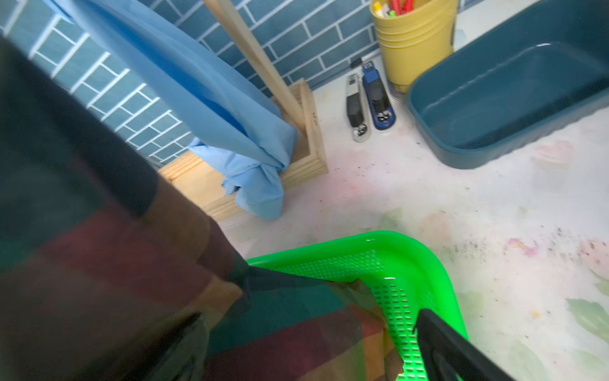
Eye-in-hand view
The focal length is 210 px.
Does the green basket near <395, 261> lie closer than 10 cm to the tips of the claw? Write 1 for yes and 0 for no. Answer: 0
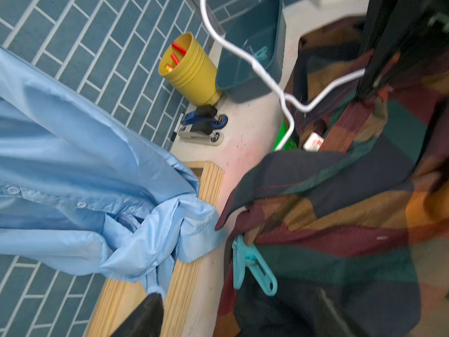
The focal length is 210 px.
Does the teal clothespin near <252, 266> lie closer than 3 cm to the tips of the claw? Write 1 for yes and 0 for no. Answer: 0
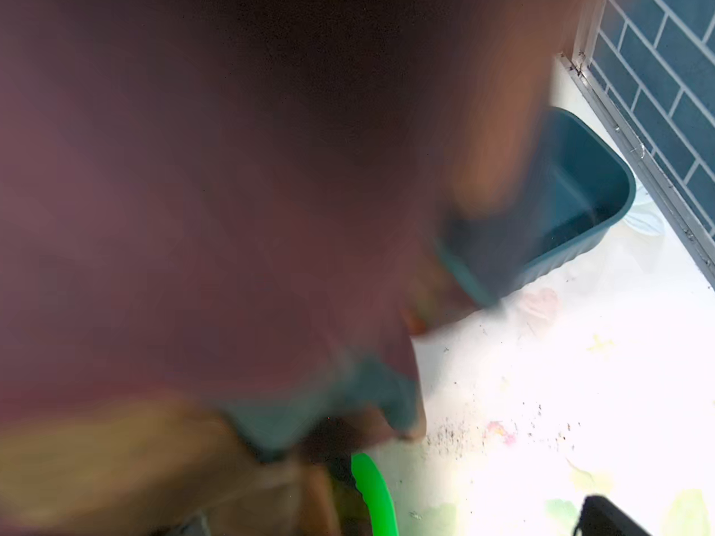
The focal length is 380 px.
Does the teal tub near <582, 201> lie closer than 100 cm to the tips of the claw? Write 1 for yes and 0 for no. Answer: 1
